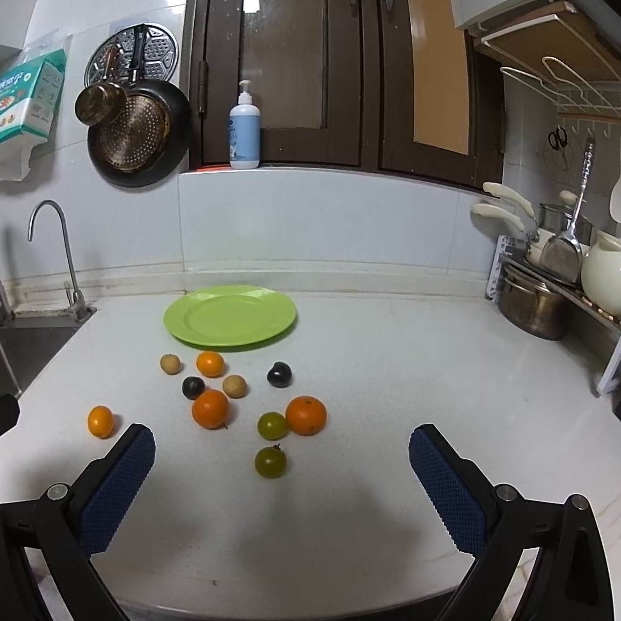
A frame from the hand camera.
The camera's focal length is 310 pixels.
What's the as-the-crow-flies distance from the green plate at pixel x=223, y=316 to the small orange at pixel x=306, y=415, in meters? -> 0.280m.
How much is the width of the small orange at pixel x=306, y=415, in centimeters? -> 4.0cm.
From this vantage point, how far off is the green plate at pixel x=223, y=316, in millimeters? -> 514mm.
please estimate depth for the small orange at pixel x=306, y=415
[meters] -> 0.287m.
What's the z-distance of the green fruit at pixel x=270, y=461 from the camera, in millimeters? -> 247mm.
